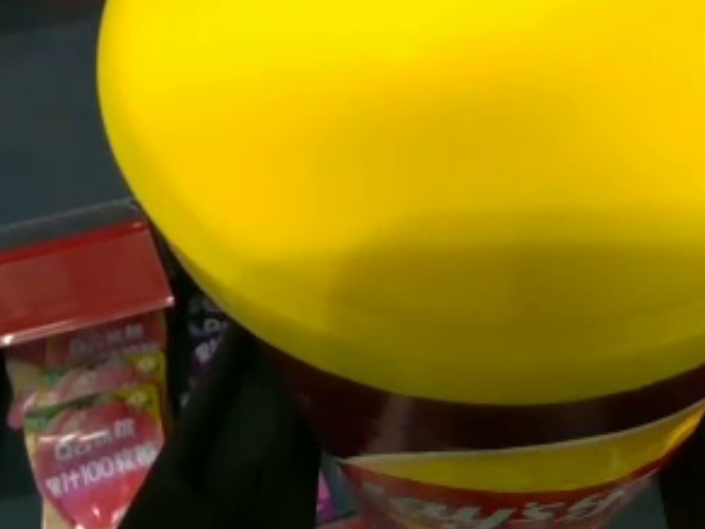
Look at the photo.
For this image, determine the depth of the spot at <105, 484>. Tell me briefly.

Looks like 0.664 metres.

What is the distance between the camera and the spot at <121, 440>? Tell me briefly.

Around 0.677 metres.

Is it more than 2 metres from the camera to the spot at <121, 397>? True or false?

false

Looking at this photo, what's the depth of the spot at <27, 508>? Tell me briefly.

Roughly 0.684 metres from the viewpoint.

